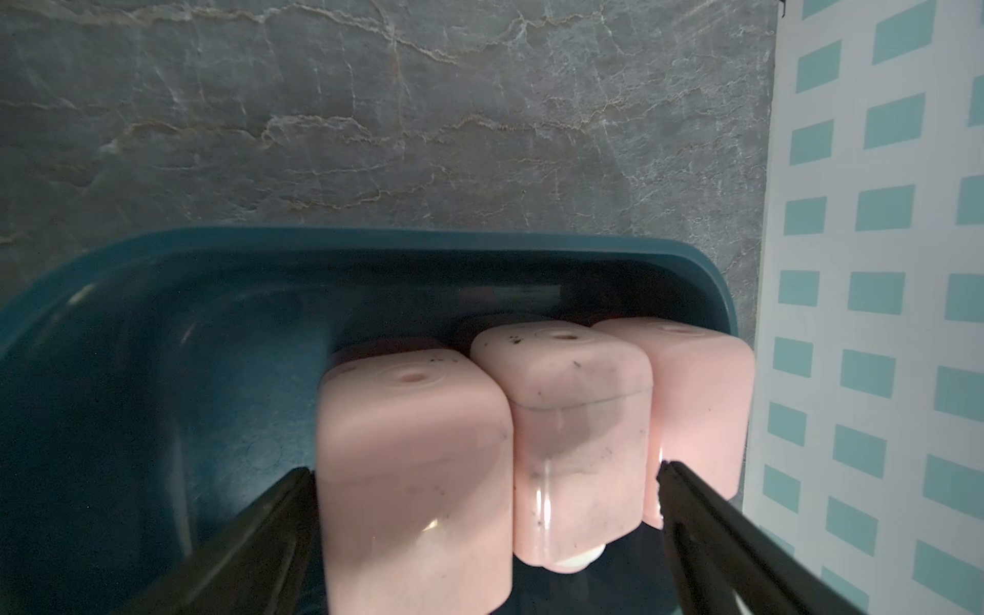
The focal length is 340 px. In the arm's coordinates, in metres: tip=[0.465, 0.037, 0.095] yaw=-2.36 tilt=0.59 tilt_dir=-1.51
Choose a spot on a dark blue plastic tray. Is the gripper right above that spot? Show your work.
Dark blue plastic tray: at (169, 344)
Going straight down, the gripper lands at: (485, 492)
Error right in the picture ≈ -0.093 m
Error up in the picture ≈ 0.033 m
Picture right, in the arm's axes = (cos(yaw), sin(yaw)) = (cos(-2.36), sin(-2.36)) = (-0.710, -0.704)
Picture up, in the arm's axes = (-sin(yaw), cos(yaw)) = (0.704, -0.710)
Move = error right * picture right + error up * picture up = -0.093 * (-0.710, -0.704) + 0.033 * (0.704, -0.710) = (0.089, 0.042) m
Goal = tip + move = (0.465, 0.037) + (0.089, 0.042) = (0.554, 0.079) m
Length of the move = sqrt(0.089^2 + 0.042^2) = 0.098 m
Lined up (within 0.02 m)? 0.098 >= 0.02, so no
